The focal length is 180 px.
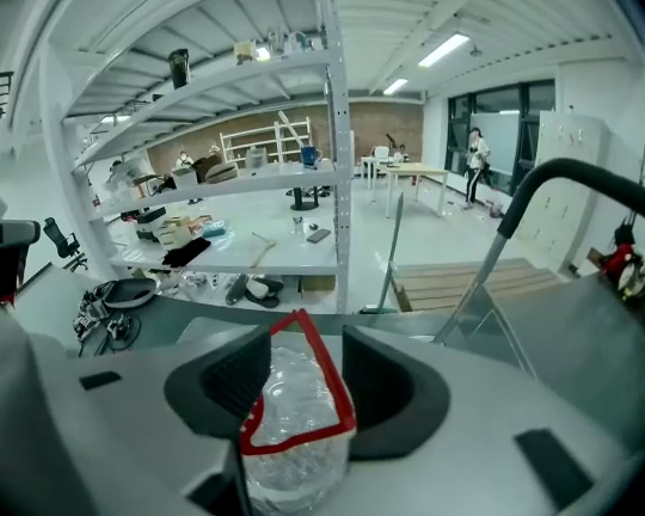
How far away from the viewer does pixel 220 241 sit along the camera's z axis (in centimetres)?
108.6

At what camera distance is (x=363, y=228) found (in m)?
2.538

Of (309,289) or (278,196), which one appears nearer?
(309,289)

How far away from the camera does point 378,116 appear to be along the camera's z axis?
14.020 ft

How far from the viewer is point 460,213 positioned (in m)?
2.889

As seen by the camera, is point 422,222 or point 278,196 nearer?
point 422,222

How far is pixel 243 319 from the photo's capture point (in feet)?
3.134

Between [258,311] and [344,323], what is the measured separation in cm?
49.7

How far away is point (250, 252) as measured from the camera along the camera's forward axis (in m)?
0.971

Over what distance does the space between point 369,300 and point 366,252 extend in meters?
0.717

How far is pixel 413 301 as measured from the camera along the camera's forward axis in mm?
1182

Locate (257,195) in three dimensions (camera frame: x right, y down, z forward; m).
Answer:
(-1.674, -1.621, 4.267)

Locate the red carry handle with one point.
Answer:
(315, 341)

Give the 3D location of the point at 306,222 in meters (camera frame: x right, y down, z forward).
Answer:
(-0.114, -0.254, 1.268)

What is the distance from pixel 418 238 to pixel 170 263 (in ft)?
8.452

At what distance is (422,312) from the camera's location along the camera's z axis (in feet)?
3.200

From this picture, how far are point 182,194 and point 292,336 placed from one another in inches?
31.22

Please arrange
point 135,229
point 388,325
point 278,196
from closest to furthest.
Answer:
point 388,325
point 135,229
point 278,196

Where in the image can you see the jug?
(293,455)
